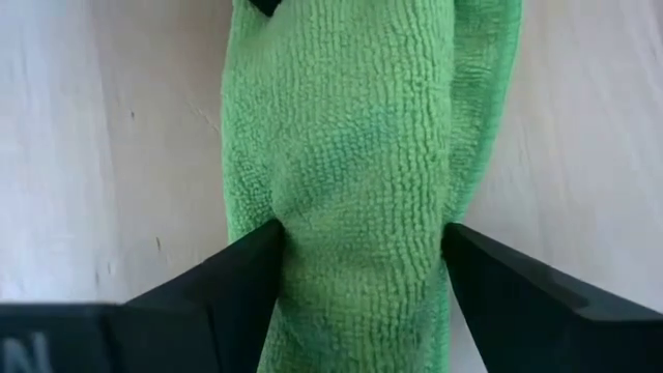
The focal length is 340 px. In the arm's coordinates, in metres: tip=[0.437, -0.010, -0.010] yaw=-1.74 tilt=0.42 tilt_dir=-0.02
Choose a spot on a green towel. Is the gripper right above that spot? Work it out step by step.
Green towel: pixel (367, 79)
Going straight down, the gripper lands at: (363, 245)
Gap right in the image ≈ 0.001 m
Gap up in the image ≈ 0.049 m
Image right, in the arm's axes = (cos(yaw), sin(yaw)) = (cos(-1.74), sin(-1.74)) = (-0.168, -0.986)
Image up, in the arm's axes = (-sin(yaw), cos(yaw)) = (0.986, -0.168)
Move = gap right × image right + gap up × image up = 0.001 × (-0.168, -0.986) + 0.049 × (0.986, -0.168) = (0.048, -0.009) m
Target = tip + move = (0.437, -0.010) + (0.048, -0.009) = (0.485, -0.019) m
Distance to move = √(0.048² + (-0.009)²) = 0.049 m
Lined up (within 0.02 m)? 0.049 ≥ 0.02, so no
